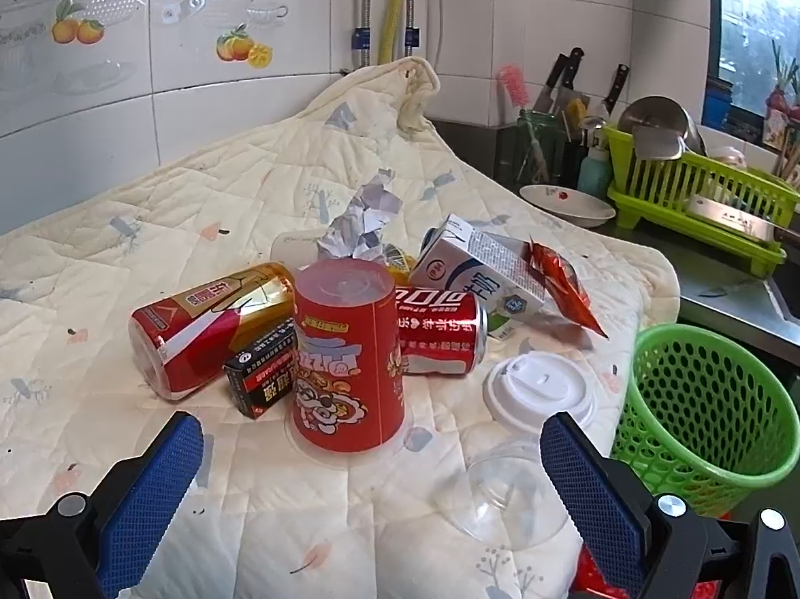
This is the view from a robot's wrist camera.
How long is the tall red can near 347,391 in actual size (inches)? About 5 inches, I think.
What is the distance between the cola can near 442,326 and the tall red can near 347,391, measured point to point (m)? 0.10 meters or so.
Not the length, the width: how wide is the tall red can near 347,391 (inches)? It's about 2 inches across.
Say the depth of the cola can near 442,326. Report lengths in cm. It's 30 centimeters away.
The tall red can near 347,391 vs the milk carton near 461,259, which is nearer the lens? The tall red can is closest.
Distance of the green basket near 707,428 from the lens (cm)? The camera is 45 centimeters from the green basket near 707,428.
